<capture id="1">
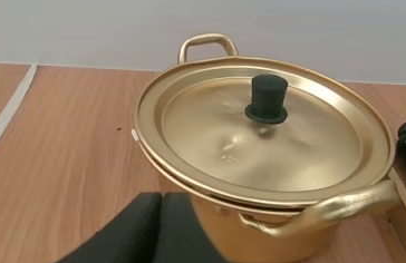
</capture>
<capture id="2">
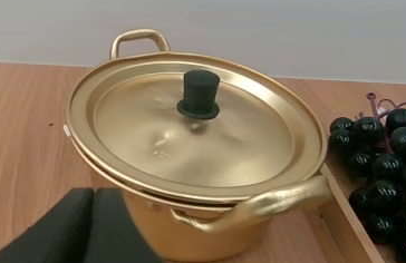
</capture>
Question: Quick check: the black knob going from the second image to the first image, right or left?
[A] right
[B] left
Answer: [A]

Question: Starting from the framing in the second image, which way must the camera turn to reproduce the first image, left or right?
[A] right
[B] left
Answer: [B]

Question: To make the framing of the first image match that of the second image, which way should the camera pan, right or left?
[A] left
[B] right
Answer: [B]

